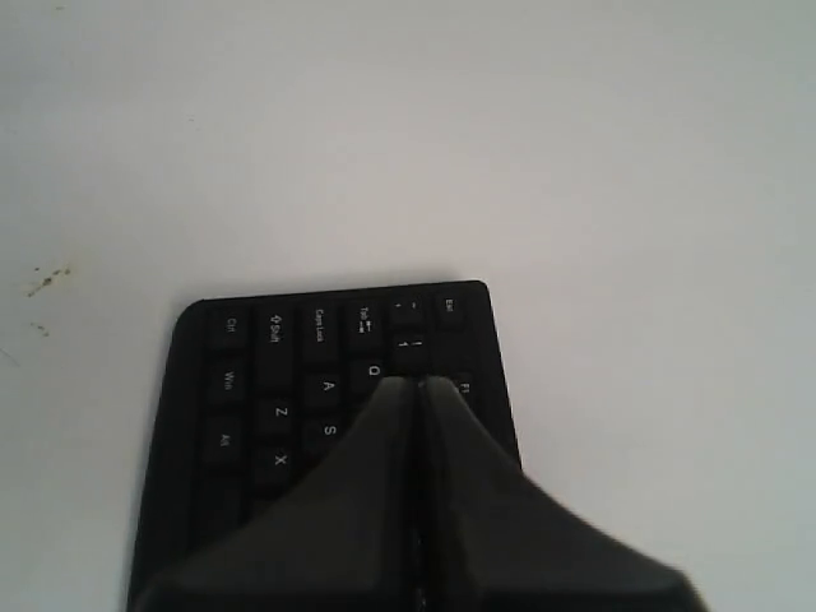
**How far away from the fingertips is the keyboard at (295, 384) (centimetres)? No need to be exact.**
Roughly 15 centimetres.

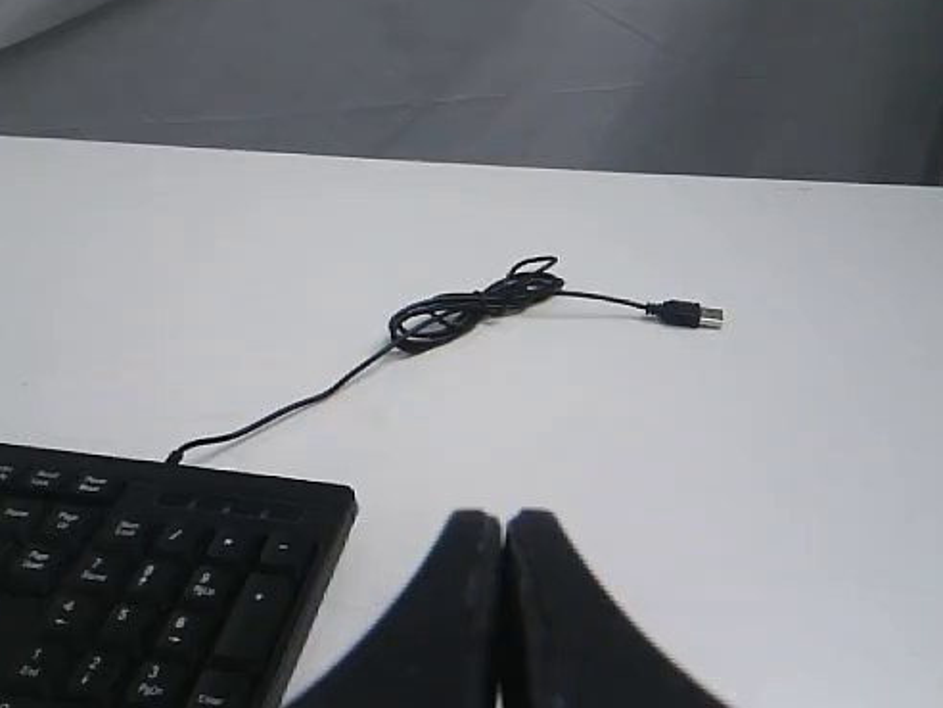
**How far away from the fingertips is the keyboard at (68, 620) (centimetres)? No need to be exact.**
Roughly 21 centimetres.

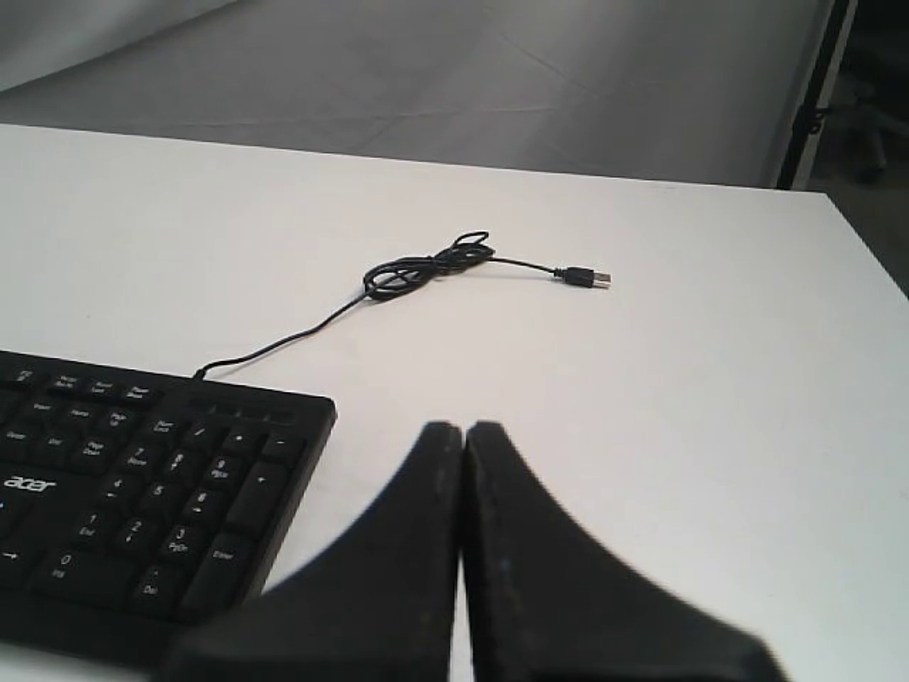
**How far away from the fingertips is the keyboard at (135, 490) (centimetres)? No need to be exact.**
Roughly 21 centimetres.

